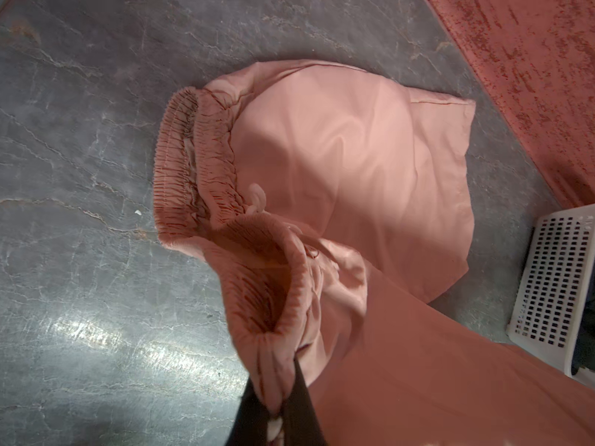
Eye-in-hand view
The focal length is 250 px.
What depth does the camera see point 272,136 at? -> About 0.272 meters.
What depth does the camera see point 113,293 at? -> About 0.226 meters.
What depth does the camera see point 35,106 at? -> About 0.192 meters.
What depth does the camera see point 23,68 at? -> About 0.187 meters.
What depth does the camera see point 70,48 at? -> About 0.203 meters.
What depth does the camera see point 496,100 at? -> About 0.570 meters.
